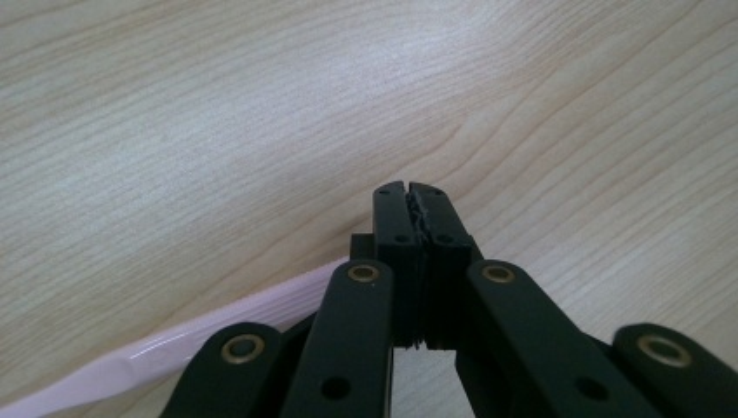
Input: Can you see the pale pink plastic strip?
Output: yep
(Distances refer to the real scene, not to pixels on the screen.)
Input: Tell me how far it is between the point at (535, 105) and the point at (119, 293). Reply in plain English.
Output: Around 151 millimetres, point to point.
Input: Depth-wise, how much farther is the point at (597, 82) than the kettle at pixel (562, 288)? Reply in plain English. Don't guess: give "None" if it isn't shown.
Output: None
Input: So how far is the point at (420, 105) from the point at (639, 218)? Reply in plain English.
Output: Around 97 millimetres, point to point.
